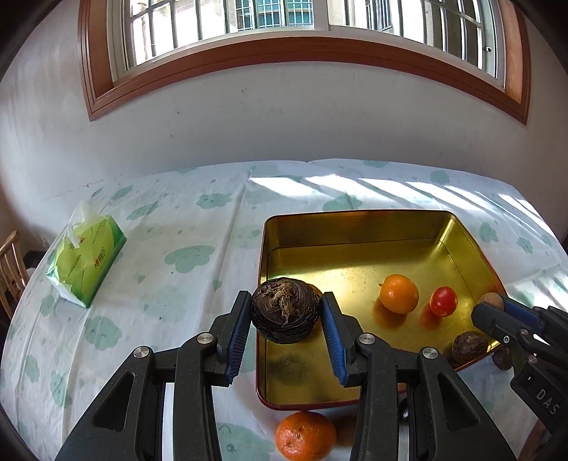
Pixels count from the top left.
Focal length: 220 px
Query: Tell me if the dark fruit seen at x=284, y=314 would slide into a 8 centimetres opening without touching the sides.
Result: yes
Query: Given the dark fruit seen at x=284, y=314 and the red tomato seen at x=444, y=298, return the one farther from the camera.
Result: the red tomato
Query: What distance separates the orange seen at x=399, y=293 from the camera? Round it. Spell it out.
Result: seventeen centimetres
Query: Distance between the dark fruit seen at x=284, y=314 and the red tomato seen at x=444, y=298 please
Round it. Spell it out.
Result: sixteen centimetres
